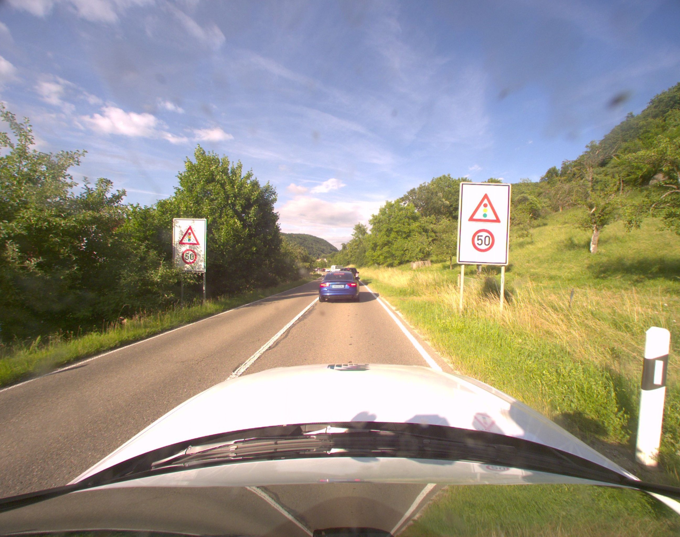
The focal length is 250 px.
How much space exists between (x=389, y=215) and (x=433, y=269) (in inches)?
668

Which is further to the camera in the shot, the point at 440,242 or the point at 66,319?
the point at 440,242

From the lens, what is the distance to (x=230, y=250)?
12794 millimetres

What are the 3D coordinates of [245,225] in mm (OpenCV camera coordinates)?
(-6211, -2565, 15867)

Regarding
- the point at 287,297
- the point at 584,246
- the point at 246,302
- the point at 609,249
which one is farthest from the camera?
the point at 584,246

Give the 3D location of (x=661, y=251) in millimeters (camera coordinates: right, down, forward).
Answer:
(16317, -779, 13101)

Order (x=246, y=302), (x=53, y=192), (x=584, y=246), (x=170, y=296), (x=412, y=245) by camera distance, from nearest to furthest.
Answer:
(x=53, y=192) → (x=170, y=296) → (x=246, y=302) → (x=584, y=246) → (x=412, y=245)

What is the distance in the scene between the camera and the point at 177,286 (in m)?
9.92

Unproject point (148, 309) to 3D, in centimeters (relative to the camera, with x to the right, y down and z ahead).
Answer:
(-633, 135, 820)

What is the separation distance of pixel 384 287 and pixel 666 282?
12249 mm

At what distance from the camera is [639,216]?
8605mm

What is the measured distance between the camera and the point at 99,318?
808 centimetres

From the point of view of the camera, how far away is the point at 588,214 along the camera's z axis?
18.3m

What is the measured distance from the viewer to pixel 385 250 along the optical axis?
40.6 m

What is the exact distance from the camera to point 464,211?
20.8ft

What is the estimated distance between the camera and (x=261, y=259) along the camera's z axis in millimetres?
15426

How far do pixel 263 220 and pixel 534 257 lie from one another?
21.4 metres

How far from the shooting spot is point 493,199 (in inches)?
249

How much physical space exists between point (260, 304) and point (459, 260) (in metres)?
8.25

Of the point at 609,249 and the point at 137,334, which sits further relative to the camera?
the point at 609,249

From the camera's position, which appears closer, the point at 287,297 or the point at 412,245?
the point at 287,297

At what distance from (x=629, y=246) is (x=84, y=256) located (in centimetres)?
2859

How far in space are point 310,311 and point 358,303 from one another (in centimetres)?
256
